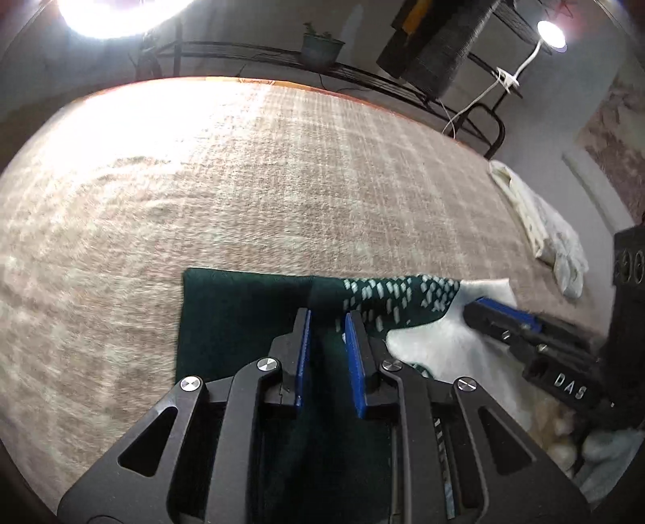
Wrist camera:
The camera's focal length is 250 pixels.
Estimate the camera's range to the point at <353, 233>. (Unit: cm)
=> Around 16.6 centimetres.
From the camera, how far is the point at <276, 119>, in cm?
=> Estimated at 22.3 centimetres.
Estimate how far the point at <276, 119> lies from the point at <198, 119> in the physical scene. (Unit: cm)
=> ~8.0 centimetres
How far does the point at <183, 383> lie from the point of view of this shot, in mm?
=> It's about 63 millimetres away.
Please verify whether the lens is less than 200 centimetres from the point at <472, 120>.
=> yes
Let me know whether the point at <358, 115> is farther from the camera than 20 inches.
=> no
